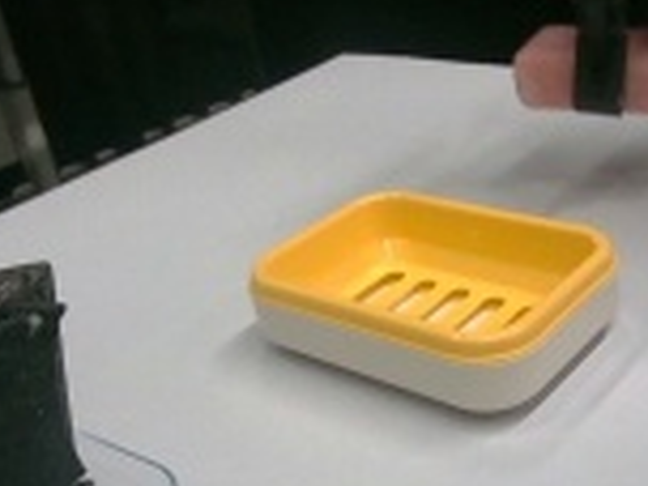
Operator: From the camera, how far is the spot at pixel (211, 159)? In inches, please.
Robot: 24.5 in
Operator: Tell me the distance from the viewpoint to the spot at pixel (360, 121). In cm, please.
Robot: 63.7 cm
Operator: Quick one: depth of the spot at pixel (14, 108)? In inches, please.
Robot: 72.2 in
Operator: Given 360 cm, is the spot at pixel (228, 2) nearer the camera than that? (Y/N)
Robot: Y
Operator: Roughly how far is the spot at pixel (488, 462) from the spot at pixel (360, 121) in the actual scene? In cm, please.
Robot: 37.3 cm
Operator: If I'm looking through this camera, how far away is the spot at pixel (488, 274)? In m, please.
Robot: 0.387 m
